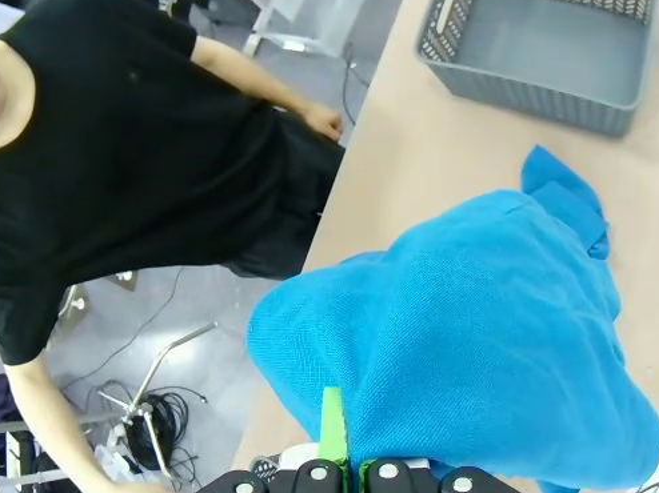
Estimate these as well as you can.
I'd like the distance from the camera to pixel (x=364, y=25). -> 72.5 in
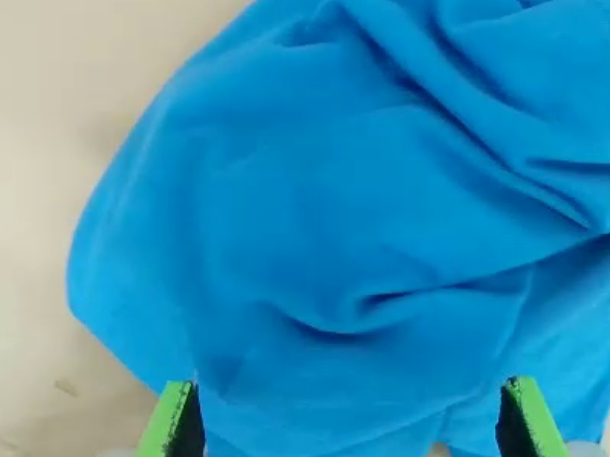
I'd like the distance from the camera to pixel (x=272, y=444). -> 6.9 in
